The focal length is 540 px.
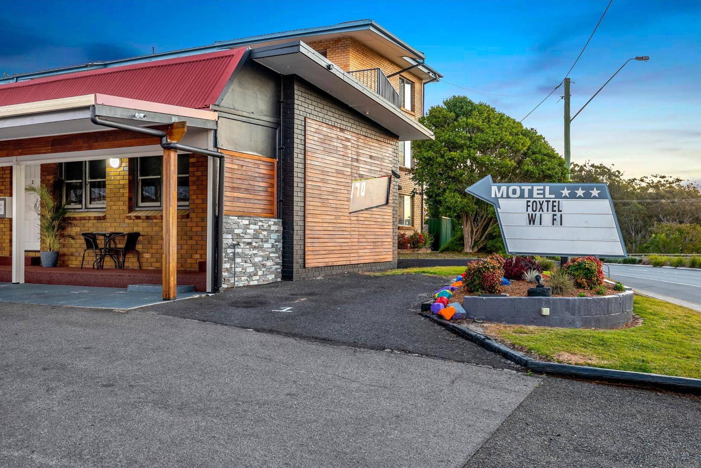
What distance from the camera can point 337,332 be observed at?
7.14 m

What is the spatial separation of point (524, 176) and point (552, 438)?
25507 millimetres

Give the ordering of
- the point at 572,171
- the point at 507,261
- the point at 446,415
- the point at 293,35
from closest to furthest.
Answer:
the point at 446,415 < the point at 507,261 < the point at 293,35 < the point at 572,171

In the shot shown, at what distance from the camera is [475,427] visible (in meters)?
3.98

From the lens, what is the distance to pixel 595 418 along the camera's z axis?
4.27 metres

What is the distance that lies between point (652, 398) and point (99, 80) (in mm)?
13047

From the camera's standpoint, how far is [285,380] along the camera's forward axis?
16.3 ft

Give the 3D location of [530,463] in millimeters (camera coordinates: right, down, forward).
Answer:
(1135, 1451, 3401)

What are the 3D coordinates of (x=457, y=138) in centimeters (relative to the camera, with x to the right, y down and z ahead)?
(527, -472, 2659)

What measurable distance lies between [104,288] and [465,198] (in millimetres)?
18751

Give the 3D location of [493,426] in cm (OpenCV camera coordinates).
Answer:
(107, 144, 402)

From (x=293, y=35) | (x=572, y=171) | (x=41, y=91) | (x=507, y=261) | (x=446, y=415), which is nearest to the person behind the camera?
(x=446, y=415)

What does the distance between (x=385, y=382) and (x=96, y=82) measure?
37.5 feet

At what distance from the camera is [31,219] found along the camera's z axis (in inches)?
532

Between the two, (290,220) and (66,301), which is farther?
(290,220)

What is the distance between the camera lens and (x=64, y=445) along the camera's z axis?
342cm

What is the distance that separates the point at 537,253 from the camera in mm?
10112

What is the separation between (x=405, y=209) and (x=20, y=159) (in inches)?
770

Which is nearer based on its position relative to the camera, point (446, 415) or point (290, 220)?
point (446, 415)

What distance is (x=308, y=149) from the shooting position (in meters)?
13.1

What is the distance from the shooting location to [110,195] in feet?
42.3

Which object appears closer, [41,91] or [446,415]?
[446,415]

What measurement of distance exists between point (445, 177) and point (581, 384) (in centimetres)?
2221
